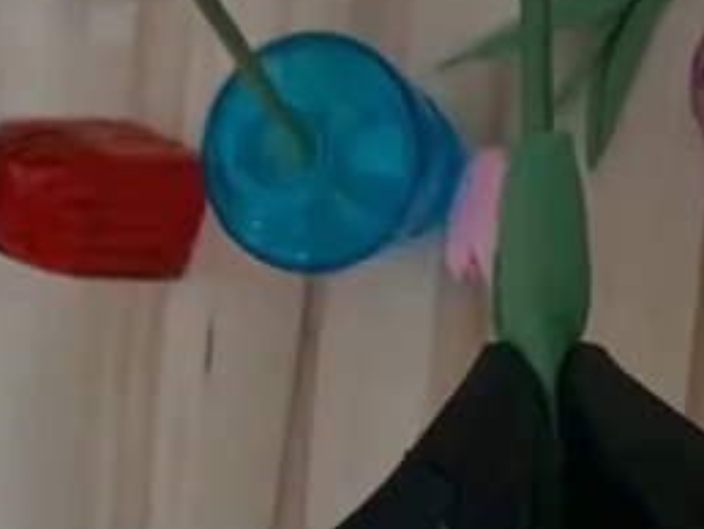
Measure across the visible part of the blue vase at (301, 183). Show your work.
True size ≈ 6.7 cm
Endpoints: (242, 243), (406, 79)
Size in the image = √((406 - 242)² + (243 - 79)²) = 232 px
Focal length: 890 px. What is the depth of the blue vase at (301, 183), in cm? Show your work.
Depth = focal length × true size / size in the image = 890 × 6.7 / 232 = 25.7 cm
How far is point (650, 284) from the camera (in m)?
0.31
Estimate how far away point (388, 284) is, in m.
0.33
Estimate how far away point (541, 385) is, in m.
0.09
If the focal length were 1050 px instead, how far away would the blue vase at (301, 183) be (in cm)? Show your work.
Depth = focal length × true size / size in the image = 1050 × 6.7 / 232 = 30.3 cm
